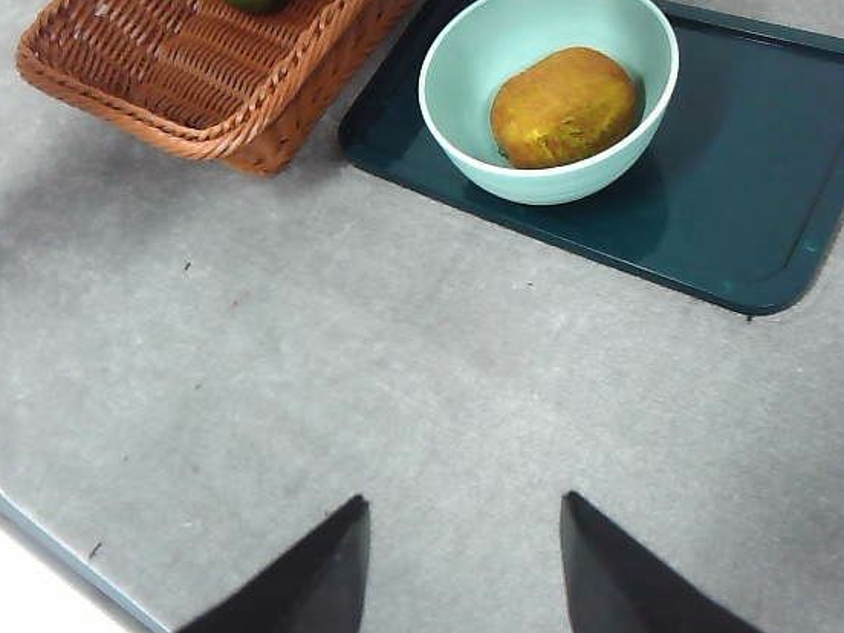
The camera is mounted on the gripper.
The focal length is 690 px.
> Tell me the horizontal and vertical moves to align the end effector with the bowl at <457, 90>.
left by 2 millimeters and up by 68 millimeters
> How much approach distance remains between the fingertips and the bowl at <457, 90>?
274 millimeters
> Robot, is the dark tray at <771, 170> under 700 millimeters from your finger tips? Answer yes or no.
yes
